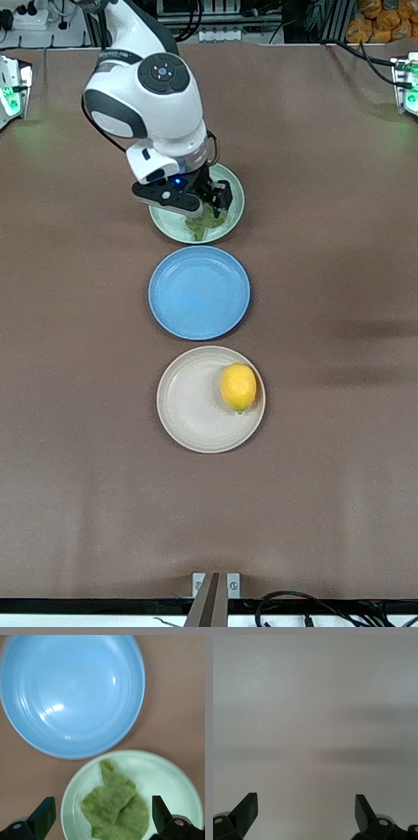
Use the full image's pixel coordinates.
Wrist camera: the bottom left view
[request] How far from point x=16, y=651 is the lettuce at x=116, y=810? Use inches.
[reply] Approximately 9.8 inches.
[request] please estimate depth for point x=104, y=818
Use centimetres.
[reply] Approximately 21.7 centimetres.
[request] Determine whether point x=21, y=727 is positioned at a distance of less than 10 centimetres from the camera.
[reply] No.
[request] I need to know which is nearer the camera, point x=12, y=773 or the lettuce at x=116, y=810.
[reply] The lettuce at x=116, y=810.
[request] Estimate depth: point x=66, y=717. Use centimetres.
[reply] Approximately 23.8 centimetres.
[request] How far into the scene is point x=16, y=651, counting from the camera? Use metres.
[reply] Approximately 0.228 metres.
